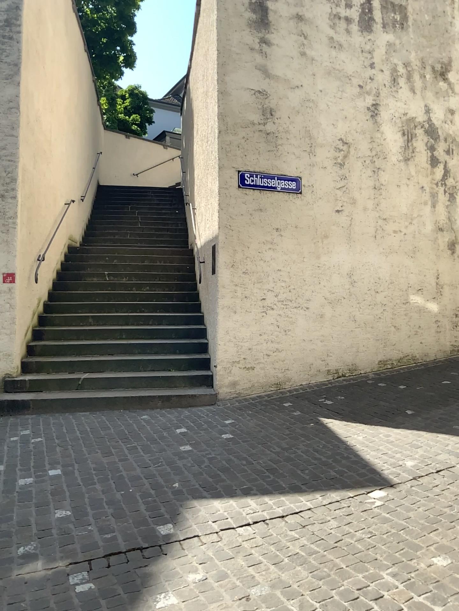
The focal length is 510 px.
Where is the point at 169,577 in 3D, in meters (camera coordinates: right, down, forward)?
(-0.31, 1.41, 2.61)

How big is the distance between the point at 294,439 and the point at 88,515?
2.01 metres

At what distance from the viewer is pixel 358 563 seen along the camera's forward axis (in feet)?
8.71

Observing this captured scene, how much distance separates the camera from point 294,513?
331 cm

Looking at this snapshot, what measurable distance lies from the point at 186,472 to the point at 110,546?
1.09m

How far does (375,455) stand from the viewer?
4.19 metres

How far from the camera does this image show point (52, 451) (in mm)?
4359

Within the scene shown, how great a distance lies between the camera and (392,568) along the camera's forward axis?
2592 mm

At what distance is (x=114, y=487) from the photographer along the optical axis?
12.2 ft

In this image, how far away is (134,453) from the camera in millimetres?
4332

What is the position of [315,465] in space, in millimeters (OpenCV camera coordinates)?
(678, 1290, 4062)

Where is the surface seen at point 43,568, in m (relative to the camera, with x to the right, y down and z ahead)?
(-1.01, 1.42, 2.74)

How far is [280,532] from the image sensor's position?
3061mm

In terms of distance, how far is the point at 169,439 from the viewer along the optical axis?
469 centimetres
